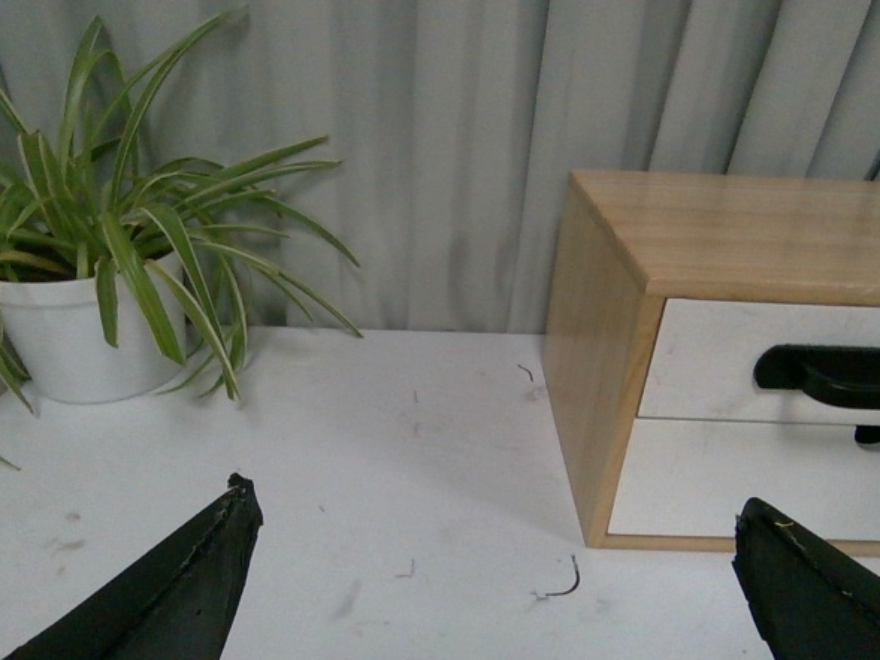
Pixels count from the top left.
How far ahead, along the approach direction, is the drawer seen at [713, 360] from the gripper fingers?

Close to 223 millimetres.

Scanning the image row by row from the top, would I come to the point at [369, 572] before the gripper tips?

No.

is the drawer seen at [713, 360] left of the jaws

no

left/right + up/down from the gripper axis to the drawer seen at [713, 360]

It's 153 millimetres right and 100 millimetres down in the gripper's frame.

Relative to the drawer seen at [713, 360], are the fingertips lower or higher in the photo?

The fingertips are lower in the photo.

